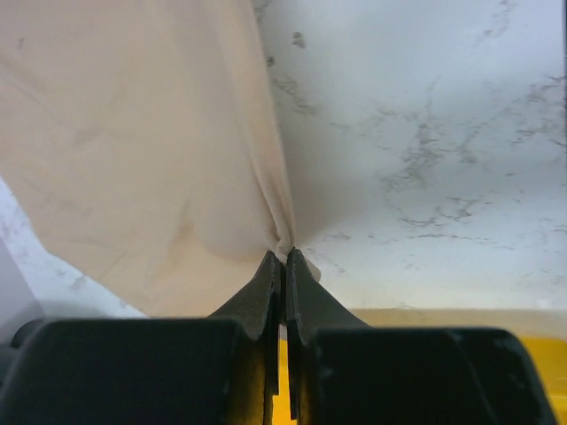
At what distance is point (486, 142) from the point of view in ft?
0.675

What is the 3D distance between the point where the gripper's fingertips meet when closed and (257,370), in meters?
0.100

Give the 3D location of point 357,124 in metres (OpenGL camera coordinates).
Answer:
(0.046, 0.061, -0.234)

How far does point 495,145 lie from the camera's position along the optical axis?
20.4cm

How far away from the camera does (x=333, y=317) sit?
81mm

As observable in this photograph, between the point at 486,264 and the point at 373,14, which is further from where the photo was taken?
the point at 486,264

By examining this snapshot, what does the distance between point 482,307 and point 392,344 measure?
0.838 feet

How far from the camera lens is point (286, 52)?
0.236 metres

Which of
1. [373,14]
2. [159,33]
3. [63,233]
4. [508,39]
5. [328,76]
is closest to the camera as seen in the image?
[508,39]

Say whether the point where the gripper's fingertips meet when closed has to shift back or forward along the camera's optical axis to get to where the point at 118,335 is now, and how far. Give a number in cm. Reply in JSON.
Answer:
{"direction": "back", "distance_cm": 11.6}

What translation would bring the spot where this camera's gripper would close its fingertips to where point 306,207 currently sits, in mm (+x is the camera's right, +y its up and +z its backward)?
(16, 24, -127)

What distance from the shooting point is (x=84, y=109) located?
339 mm

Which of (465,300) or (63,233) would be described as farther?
(63,233)

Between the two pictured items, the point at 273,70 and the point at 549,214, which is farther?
the point at 273,70

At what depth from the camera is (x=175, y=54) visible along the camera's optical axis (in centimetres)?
25.3

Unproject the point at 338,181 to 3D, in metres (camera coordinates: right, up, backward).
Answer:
(0.037, 0.024, -0.256)

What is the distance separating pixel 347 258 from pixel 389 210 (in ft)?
0.179

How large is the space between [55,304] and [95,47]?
16.86 inches

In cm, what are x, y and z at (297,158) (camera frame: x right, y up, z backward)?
(0.7, 4.2, -26.3)

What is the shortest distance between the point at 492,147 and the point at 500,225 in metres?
0.051

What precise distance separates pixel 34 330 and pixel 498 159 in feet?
2.091

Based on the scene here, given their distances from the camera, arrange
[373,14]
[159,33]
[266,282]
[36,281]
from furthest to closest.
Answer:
[36,281], [159,33], [373,14], [266,282]

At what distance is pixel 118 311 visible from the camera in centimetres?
46.9

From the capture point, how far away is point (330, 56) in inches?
8.85

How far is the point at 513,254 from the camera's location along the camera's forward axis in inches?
8.80

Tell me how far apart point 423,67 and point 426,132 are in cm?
3.8

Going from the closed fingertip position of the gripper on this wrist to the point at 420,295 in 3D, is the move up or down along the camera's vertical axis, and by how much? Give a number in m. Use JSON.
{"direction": "down", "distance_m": 0.043}
